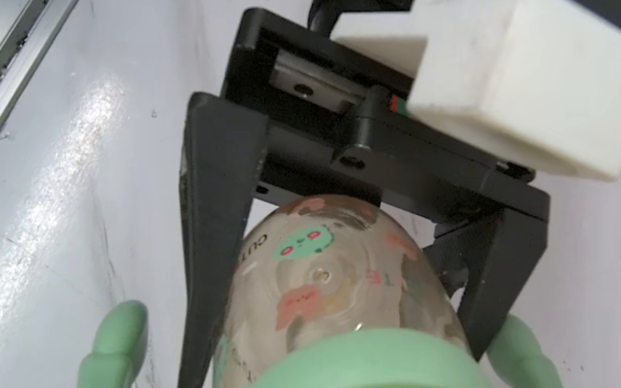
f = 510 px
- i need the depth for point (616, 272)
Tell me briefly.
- Approximately 341 mm.
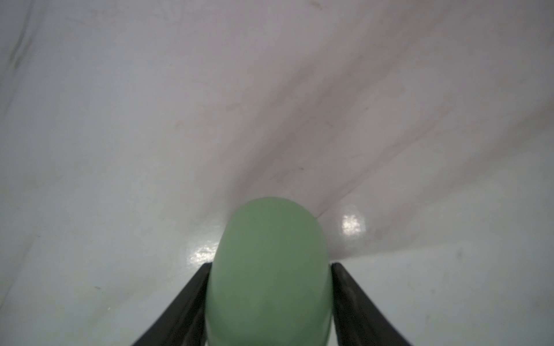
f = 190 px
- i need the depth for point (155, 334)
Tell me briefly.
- Approximately 58 mm.
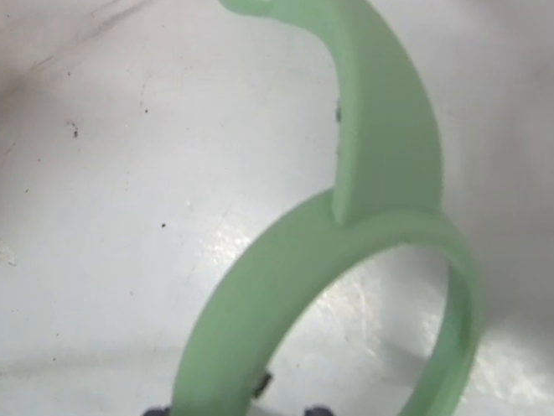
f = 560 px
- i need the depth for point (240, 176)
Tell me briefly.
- Approximately 142 mm.
